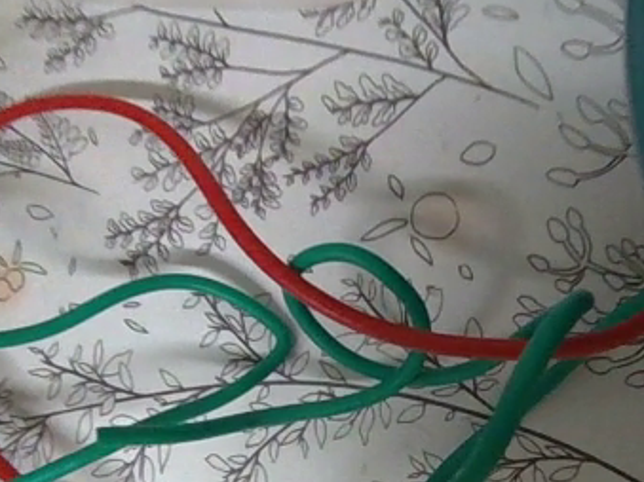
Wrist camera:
Give the depth of pixel (443, 448) relative to the camera. I need it in cm. Return JSON.
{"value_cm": 13.0}
What's the range from the camera to pixel (304, 21)? I need it in cm. Return JSON.
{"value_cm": 14.8}
Pixel (25, 18): more than 26 cm from the lens or not? Return JSON.
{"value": false}
Tell me the distance from the camera to pixel (340, 141). I need it in cm. Return JSON.
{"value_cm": 14.3}
I want to know how far pixel (399, 69) is from the camera. I need it in cm. Return JSON.
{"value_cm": 14.0}
What's the camera depth reading for pixel (228, 198)? I need it in cm. Return JSON.
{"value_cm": 15.1}
What's the z-distance of pixel (173, 249) from the camera? I need it in cm. Return JSON.
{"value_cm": 15.4}
